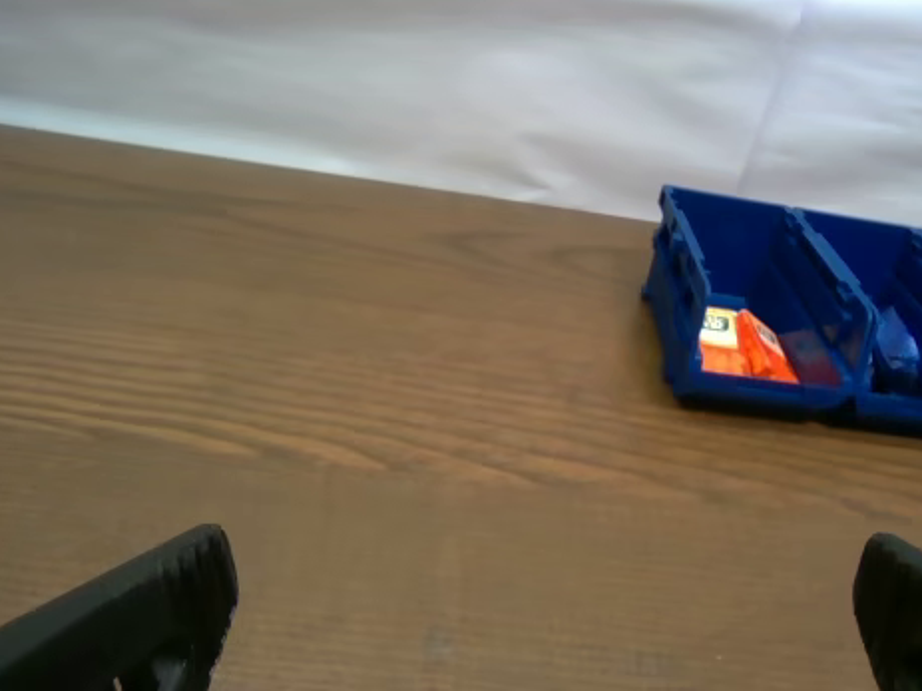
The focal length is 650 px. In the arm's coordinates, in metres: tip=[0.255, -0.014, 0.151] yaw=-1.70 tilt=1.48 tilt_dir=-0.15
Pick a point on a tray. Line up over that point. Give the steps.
Tray: pixel (676, 321)
Going straight down, the gripper lands: below the image
Error right in the image ≈ 0.091 m
Error up in the image ≈ 0.283 m
Image right, in the arm's axes = (cos(yaw), sin(yaw)) = (cos(-1.70), sin(-1.70)) = (-0.129, -0.992)
Image up, in the arm's axes = (-sin(yaw), cos(yaw)) = (0.992, -0.129)
Move = error right · image right + error up · image up = 0.091 · (-0.129, -0.992) + 0.283 · (0.992, -0.129) = (0.269, -0.127) m
Goal = tip + move = (0.255, -0.014) + (0.269, -0.127) = (0.524, -0.141) m
Distance to move = √(0.269² + (-0.127)²) = 0.297 m
Already lined up (within 0.02 m)? 0.297 ≥ 0.02, so no
